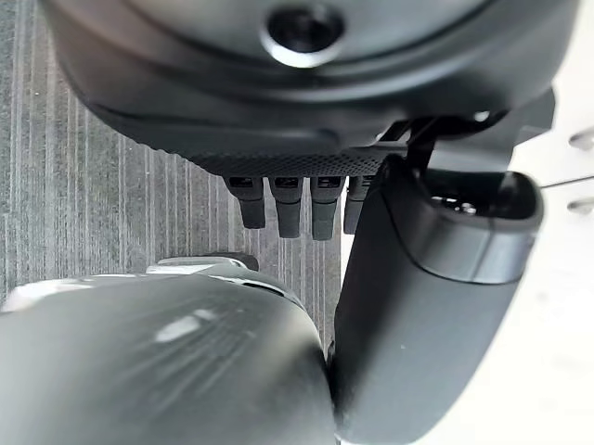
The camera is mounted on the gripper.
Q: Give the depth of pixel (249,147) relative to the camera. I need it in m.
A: That's 0.066 m.
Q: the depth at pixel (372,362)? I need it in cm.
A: 7.5 cm, roughly.
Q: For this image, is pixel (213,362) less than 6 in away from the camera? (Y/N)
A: Y
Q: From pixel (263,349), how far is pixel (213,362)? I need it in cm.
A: Best guess: 1.6 cm.
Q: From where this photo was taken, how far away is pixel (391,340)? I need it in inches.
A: Approximately 2.7 in.
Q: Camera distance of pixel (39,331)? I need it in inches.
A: Somewhere near 2.7 in.
